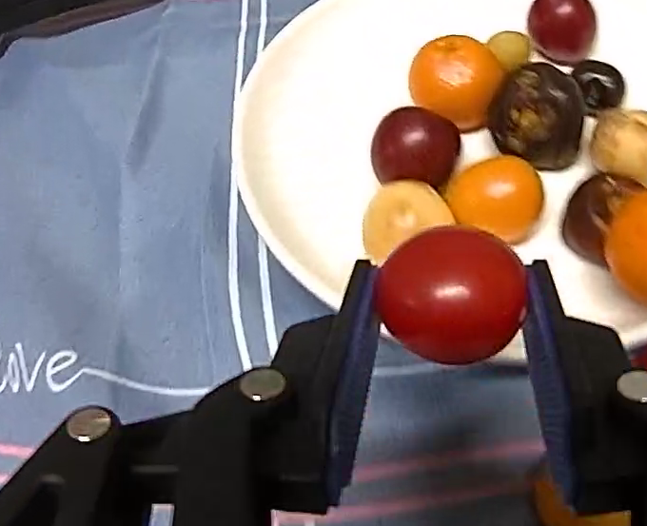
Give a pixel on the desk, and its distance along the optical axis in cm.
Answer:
(68, 132), 31.6 cm

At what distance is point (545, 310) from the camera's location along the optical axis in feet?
0.322

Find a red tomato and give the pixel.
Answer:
(451, 296)

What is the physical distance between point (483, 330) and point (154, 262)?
19.0cm

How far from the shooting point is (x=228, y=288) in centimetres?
24.7

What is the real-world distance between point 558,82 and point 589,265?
80mm

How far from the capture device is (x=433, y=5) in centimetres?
30.7

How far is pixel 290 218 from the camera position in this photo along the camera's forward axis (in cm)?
24.2

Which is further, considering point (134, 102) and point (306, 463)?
point (134, 102)

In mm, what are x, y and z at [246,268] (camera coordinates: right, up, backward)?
(-33, -3, -251)

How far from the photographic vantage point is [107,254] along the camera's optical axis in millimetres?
268

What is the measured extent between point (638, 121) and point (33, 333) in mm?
284

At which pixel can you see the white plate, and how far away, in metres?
(297,113), 0.280 metres

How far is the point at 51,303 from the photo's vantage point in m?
0.255

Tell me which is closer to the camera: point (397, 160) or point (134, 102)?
point (397, 160)

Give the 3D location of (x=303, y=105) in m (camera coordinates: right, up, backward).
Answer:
(-0.011, 0.077, -0.283)

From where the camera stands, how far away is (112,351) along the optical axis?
0.241 m

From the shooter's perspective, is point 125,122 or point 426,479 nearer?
point 426,479

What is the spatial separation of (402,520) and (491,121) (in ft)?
0.554

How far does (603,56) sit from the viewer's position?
0.921 feet
